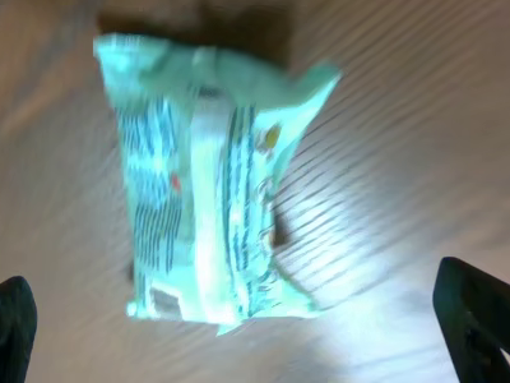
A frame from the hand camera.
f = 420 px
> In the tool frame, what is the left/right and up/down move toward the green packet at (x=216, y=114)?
left: 0.1 inches, up: 1.1 inches
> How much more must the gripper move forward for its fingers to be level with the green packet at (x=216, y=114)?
1.9 inches
